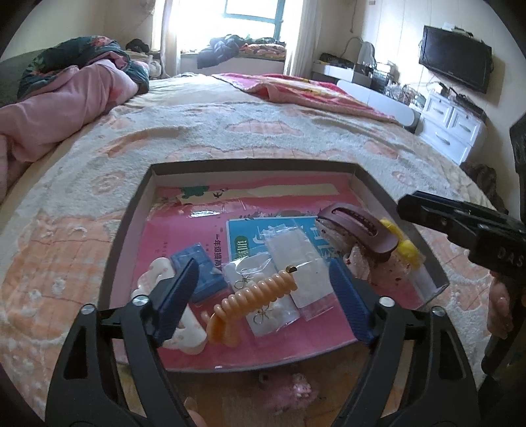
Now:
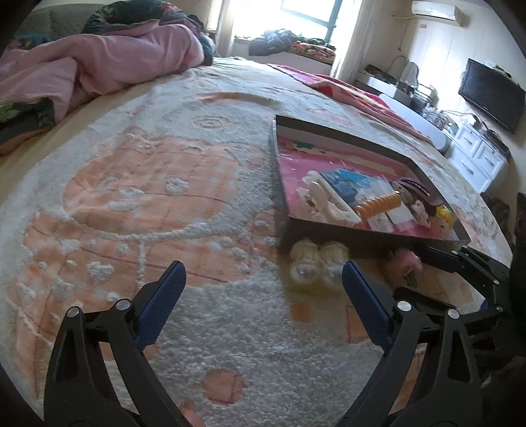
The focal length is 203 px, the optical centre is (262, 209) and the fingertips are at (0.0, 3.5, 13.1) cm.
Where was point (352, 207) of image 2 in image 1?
[207, 309]
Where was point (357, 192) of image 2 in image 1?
[230, 273]
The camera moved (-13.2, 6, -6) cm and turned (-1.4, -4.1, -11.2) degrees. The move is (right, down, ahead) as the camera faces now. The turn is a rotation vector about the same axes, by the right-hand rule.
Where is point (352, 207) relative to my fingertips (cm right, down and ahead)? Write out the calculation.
Match in image 1: (207, 309)
Lens distortion: too large to triangulate
Estimated depth: about 19.9 cm
Right of the camera: about 9.5 cm
Down from the camera: about -0.2 cm
Offset = (right, down, depth) - fingertips = (9.5, -0.2, 19.9) - (0.0, 3.5, 13.1) = (9.5, -3.7, 6.8) cm
Between the fingers? no
